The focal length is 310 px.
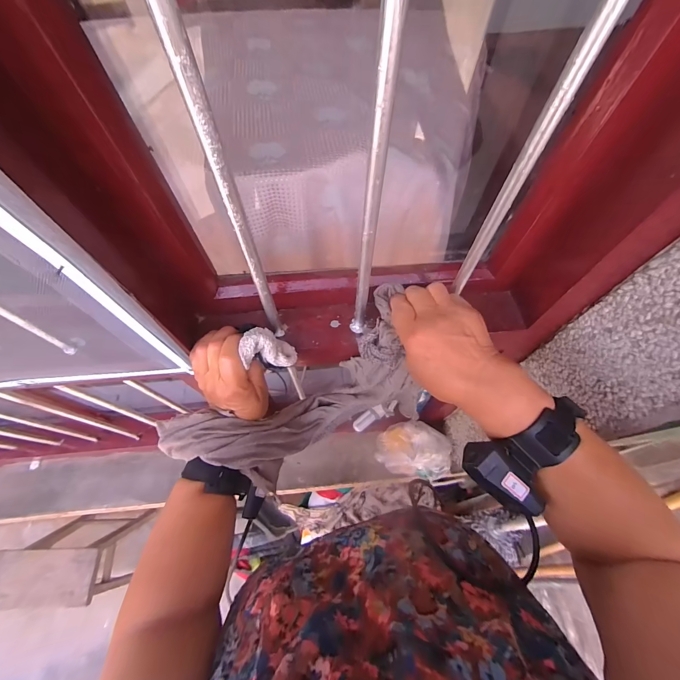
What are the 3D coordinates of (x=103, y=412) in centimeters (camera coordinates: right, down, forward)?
(-59.0, 18.0, 77.0)

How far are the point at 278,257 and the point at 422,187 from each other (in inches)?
9.36

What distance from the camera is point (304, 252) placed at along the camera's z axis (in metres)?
0.45

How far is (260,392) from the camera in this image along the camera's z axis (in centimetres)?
35.2

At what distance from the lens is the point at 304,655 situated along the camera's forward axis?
19.7cm

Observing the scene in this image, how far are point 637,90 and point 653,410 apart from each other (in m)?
0.26

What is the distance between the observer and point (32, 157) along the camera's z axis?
0.590ft

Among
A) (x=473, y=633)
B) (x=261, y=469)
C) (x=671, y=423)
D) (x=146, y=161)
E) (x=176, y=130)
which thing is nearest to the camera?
(x=473, y=633)

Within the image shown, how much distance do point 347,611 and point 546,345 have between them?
37.1 cm

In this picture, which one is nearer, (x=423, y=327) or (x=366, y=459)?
(x=423, y=327)

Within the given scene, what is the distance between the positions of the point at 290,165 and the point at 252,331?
0.709ft

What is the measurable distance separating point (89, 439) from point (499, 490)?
964mm

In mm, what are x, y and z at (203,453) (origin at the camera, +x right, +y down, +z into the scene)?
(-146, 121, 329)

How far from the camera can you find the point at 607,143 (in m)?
0.23

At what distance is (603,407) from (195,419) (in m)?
0.45

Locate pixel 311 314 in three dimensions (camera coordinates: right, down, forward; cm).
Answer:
(-3.6, -3.2, 38.8)

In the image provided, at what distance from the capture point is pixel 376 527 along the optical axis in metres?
0.30

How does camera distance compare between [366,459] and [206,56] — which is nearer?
[206,56]

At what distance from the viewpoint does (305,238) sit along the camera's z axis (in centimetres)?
43.7

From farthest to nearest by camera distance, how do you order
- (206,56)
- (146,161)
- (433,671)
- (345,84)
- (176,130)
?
(206,56) > (345,84) > (176,130) > (146,161) > (433,671)

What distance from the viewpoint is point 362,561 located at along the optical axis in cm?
27.7

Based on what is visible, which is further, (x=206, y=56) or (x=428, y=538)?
(x=206, y=56)

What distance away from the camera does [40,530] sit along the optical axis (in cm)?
176.9
